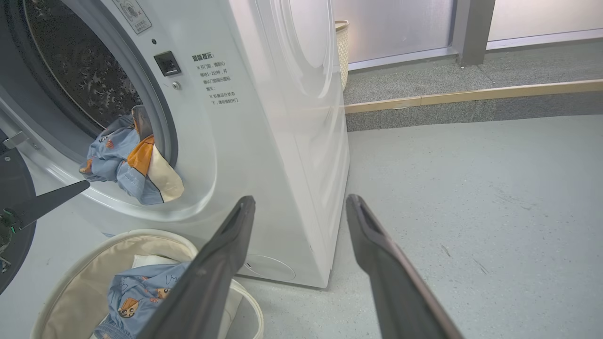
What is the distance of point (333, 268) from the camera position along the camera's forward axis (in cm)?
49.6

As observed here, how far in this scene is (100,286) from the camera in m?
0.42

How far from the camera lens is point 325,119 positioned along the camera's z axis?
42.1cm

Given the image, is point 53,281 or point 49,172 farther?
point 53,281

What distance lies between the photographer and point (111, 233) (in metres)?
0.54

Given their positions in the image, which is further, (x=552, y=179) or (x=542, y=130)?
(x=542, y=130)

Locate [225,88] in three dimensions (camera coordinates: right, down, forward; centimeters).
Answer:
(-6.5, -7.0, 20.4)

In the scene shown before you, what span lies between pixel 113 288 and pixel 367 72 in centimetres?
104.3

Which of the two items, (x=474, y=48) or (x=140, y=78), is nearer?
(x=140, y=78)

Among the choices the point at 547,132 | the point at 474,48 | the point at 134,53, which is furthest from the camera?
the point at 474,48

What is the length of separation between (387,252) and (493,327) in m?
0.46

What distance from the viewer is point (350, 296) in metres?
0.45

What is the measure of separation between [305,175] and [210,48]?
0.621 feet

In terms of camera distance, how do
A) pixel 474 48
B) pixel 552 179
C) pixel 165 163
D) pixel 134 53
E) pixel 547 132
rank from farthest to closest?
pixel 474 48 → pixel 547 132 → pixel 552 179 → pixel 165 163 → pixel 134 53

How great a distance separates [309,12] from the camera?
1.085 ft

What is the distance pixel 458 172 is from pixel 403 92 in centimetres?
32.7

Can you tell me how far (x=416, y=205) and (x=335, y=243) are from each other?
0.732 feet

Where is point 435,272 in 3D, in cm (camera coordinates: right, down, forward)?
(26.2, 20.4, 43.9)

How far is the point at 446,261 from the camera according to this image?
450mm

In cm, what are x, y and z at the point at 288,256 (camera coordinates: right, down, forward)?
(-1.8, 14.8, 38.4)

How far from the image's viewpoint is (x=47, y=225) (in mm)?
897

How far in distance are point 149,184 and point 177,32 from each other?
0.671 ft

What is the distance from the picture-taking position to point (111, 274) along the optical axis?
446 mm
